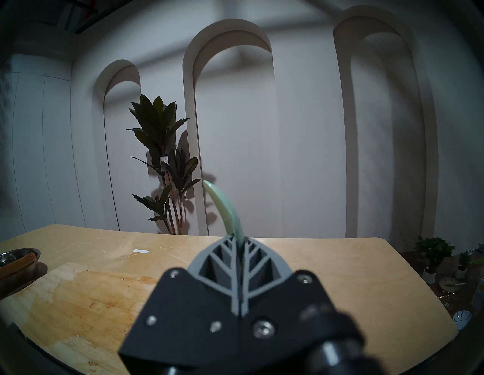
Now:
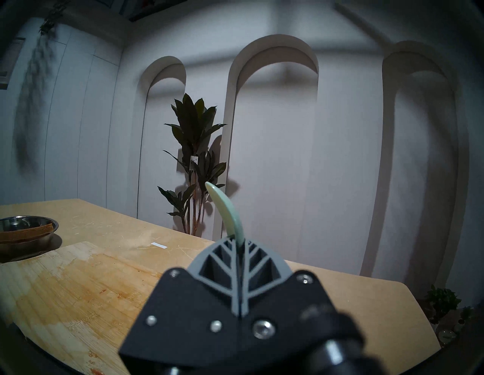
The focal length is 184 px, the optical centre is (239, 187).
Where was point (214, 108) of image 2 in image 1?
[174, 104]
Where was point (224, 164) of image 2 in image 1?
[195, 159]
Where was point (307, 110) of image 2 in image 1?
[267, 90]
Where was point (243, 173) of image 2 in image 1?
[216, 165]
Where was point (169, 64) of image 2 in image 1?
[120, 68]
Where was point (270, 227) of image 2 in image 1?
[253, 211]
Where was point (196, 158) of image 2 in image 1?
[165, 158]
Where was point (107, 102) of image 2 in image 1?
[65, 120]
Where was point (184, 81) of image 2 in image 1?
[138, 82]
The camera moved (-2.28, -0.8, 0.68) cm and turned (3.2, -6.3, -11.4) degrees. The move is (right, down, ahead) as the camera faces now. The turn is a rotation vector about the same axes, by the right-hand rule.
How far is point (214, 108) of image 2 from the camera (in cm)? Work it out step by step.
Same point in image 1: (174, 104)
Lens distortion: small
With the camera's turn undone = (174, 104) rotated by (-3.2, 6.3, 11.4) degrees = (213, 109)
Parallax in x = 213 - 214 = -1 px, too small to triangulate
Depth ≈ 146.3 cm
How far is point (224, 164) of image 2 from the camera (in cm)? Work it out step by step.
Same point in image 1: (195, 159)
Lens distortion: small
With the camera's turn undone = (195, 159) rotated by (-3.2, 6.3, 11.4) degrees = (221, 164)
Parallax in x = 221 - 224 = -3 px, too small to triangulate
Depth ≈ 159.6 cm
